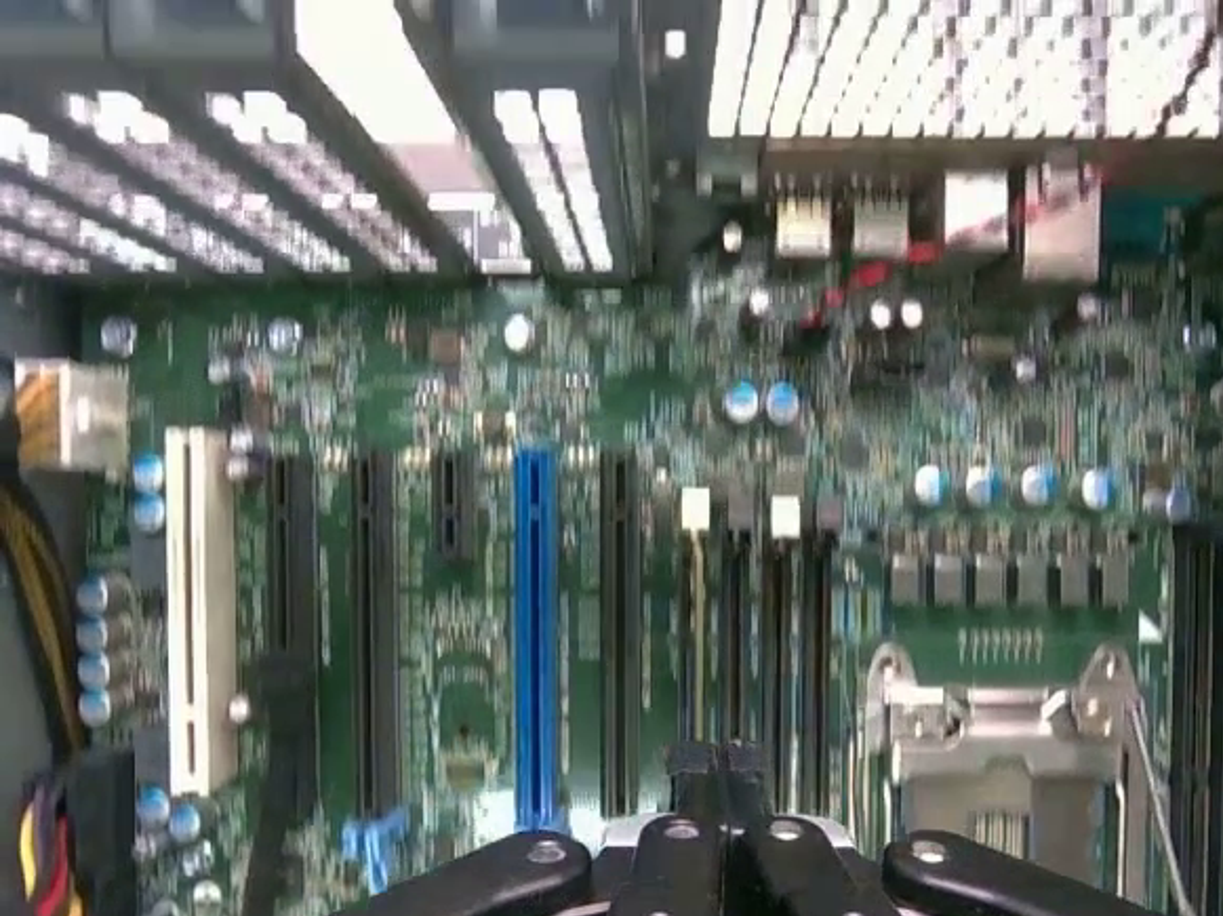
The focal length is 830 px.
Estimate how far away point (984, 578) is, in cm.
20.3
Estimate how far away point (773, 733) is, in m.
0.207
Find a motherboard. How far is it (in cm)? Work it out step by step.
Position in the image: (443, 552)
Edges: (82, 638), (1180, 560)
Apparent span = sqrt((1180 - 82)^2 + (638 - 560)^2) = 1101 px
Real span ≈ 27.3 cm
Distance = focal length * real span / apparent span = 830 * 27.3 / 1101 = 20.6 cm
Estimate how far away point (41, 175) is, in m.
0.136
